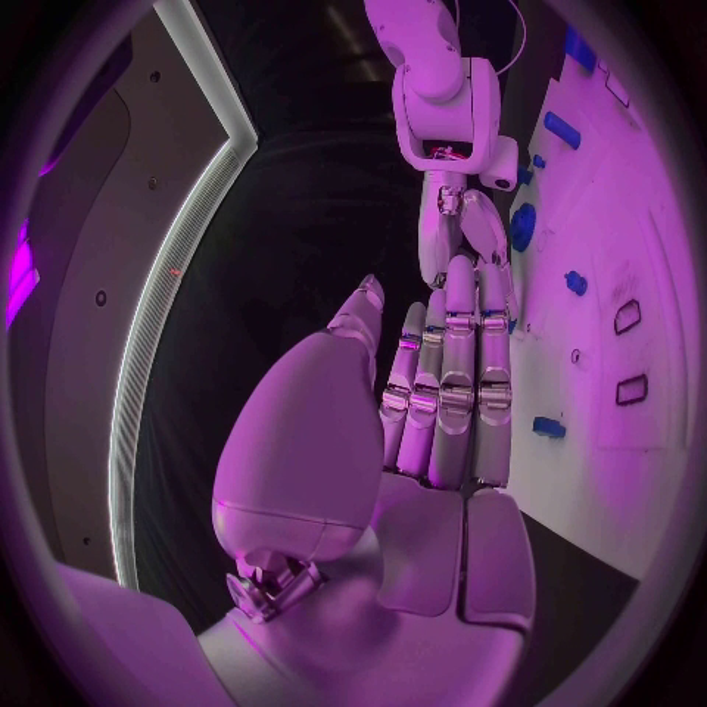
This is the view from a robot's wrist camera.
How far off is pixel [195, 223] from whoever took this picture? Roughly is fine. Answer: 865 millimeters
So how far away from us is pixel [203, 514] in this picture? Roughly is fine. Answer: 604 millimeters
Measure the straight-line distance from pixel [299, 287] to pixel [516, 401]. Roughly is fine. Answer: 674 millimeters
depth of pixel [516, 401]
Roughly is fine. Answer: 199 millimeters
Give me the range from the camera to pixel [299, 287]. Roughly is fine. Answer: 686 millimeters
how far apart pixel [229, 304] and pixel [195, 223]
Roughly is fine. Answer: 625 millimeters
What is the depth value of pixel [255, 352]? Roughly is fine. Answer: 683 millimeters
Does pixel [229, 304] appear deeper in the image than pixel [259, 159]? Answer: no
